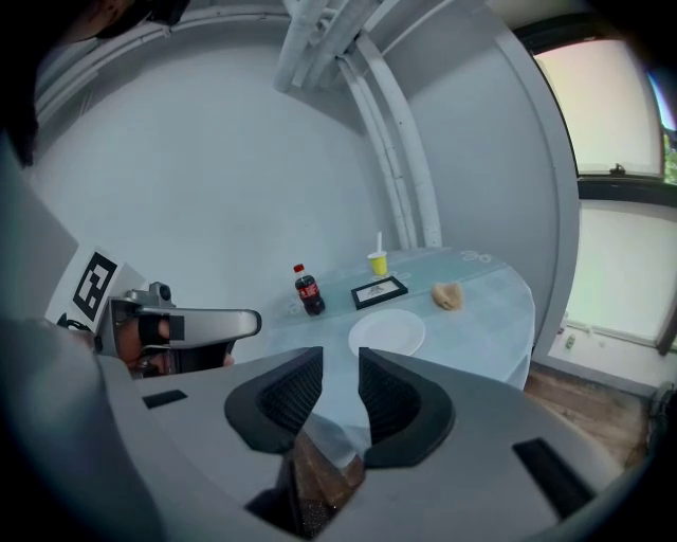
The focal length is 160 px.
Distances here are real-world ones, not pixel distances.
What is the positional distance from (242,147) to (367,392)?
1.126m

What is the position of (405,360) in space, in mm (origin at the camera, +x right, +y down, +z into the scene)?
(38, 50, 81)

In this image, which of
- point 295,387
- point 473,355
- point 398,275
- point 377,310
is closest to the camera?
point 295,387

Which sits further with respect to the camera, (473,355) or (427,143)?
(427,143)

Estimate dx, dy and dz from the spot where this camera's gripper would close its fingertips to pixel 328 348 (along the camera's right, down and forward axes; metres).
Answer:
(-0.017, 0.114, 0.222)

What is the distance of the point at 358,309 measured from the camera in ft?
1.432

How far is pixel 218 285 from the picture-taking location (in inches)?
29.32

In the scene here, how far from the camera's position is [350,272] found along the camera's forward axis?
0.751 meters

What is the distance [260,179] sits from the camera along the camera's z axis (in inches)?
30.23

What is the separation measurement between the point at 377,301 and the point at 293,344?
9.78 inches

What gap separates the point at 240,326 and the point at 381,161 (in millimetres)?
949

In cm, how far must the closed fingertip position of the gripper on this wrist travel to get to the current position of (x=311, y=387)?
3.0

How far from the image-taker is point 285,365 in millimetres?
78

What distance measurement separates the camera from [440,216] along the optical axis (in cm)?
77.0

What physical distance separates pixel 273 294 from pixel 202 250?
458 mm

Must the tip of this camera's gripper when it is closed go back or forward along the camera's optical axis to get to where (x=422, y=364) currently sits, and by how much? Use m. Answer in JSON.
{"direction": "back", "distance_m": 0.033}

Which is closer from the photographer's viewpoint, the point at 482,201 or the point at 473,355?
the point at 473,355

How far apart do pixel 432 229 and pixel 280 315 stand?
760 millimetres

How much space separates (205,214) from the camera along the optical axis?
0.668 meters

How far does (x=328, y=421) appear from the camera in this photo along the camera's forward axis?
181 millimetres

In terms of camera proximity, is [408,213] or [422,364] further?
[408,213]

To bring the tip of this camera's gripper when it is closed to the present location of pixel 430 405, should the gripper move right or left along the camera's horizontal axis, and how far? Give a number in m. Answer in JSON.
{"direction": "right", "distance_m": 0.039}

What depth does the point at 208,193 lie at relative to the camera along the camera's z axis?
0.656 metres

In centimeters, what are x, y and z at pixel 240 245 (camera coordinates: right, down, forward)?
(-53.0, -14.4, 77.6)

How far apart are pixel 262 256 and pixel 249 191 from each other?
371 mm

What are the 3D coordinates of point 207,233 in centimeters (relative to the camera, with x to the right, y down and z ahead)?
(-68.6, -20.1, 68.8)

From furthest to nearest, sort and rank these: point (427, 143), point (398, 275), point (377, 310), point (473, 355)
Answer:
point (427, 143) → point (398, 275) → point (377, 310) → point (473, 355)
